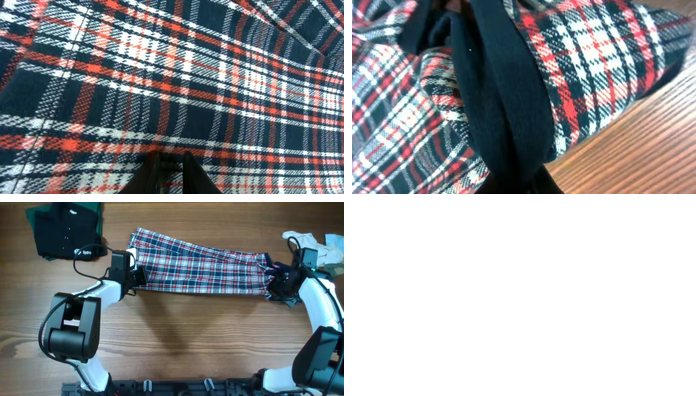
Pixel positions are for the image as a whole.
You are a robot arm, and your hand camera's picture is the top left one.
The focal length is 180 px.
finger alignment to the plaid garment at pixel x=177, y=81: Right 0.002 m, up 0.059 m.
